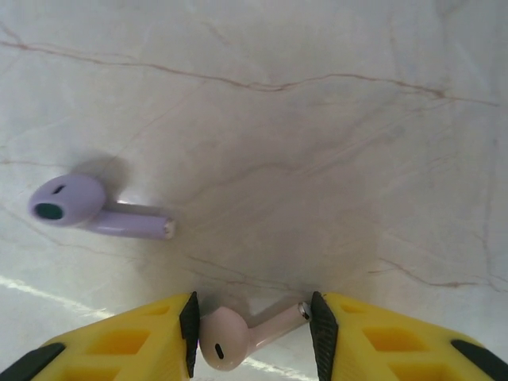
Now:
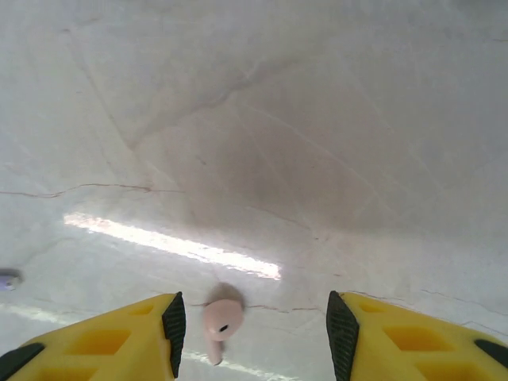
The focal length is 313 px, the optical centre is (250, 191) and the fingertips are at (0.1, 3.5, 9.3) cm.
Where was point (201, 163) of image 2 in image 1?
out of view
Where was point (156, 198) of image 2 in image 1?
[448, 110]
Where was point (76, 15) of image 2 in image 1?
out of view
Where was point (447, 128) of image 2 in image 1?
out of view
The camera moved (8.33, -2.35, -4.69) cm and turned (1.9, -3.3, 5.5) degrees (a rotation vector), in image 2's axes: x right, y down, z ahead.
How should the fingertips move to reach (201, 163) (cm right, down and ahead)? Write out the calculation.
Match in image 1: out of view, so can't triangulate
Depth by eye ≈ 11.2 cm
Right of the camera = (x − centre x) × depth ÷ focal length = (201 − 250) × 11.2 ÷ 313 = -1.8 cm
Down from the camera = (y − centre y) × depth ÷ focal length = (163 − 191) × 11.2 ÷ 313 = -1.0 cm
Offset = (right, down, depth) − fingertips = (-1.8, -1.0, 11.2) − (0.1, 3.5, 9.3) = (-1.9, -4.5, 1.9) cm
Would closing now pinch that exact spot? no
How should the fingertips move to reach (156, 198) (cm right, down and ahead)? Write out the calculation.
Match in image 1: (448, 110)
Lens distortion: small
Corrected for the turn = (448, 110) rotated by (-1.9, 3.3, -5.5) degrees = (464, 98)
Disparity in x = 464 − 156 = 308 px
Pixels from centre = 464 − 250 = 214 px
Depth = (focal length × move right − pixels from centre × move ahead) ÷ disparity = (313 × 8.33 − 214 × (-4.69)) ÷ 308 = (2607.29 − (-1003.66)) ÷ 308 = 3610.95 ÷ 308 = 11.7 cm
Right of the camera = (x − centre x) × depth ÷ focal length = (156 − 250) × 11.7 ÷ 313 = -3.5 cm
Down from the camera = (y − centre y) × depth ÷ focal length = (198 − 191) × 11.7 ÷ 313 = 0.3 cm
Offset = (right, down, depth) − fingertips = (-3.5, 0.3, 11.7) − (0.1, 3.5, 9.3) = (-3.6, -3.2, 2.4) cm
Would closing now pinch that exact spot? no
